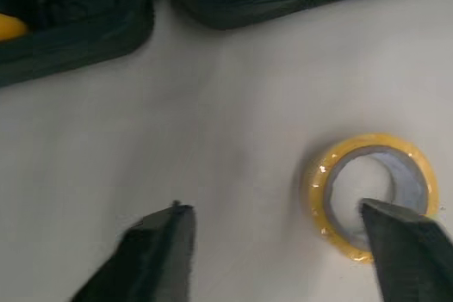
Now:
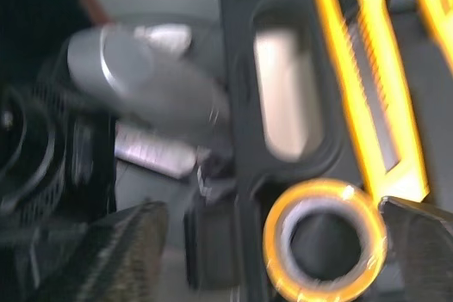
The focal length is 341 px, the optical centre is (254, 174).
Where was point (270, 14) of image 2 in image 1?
out of view
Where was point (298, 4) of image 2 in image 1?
out of view
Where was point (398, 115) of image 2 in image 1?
out of view
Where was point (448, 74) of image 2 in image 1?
out of view
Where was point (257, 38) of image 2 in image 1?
out of view
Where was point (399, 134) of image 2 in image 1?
out of view
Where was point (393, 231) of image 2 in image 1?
on the gripper
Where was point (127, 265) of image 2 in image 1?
on the gripper
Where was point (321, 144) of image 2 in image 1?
out of view
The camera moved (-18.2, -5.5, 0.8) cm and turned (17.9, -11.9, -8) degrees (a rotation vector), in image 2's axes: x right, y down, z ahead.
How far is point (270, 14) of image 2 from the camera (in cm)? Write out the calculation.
In image 1: out of view, so can't triangulate
Depth by eye: about 17.6 cm
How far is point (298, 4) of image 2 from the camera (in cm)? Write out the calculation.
In image 1: out of view, so can't triangulate
Depth by eye: about 17.4 cm
